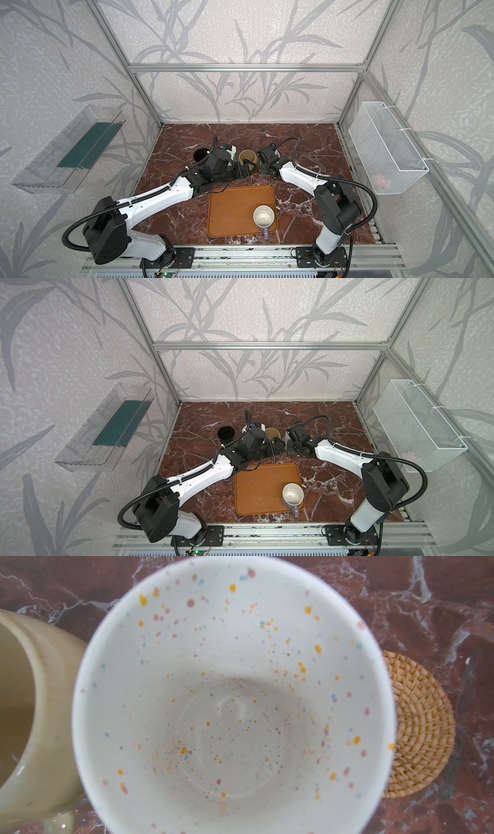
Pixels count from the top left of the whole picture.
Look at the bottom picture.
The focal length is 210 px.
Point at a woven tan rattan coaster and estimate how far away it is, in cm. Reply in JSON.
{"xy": [417, 727], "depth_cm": 15.9}
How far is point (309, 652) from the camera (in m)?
0.080
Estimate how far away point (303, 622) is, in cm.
7.3
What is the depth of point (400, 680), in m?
0.164
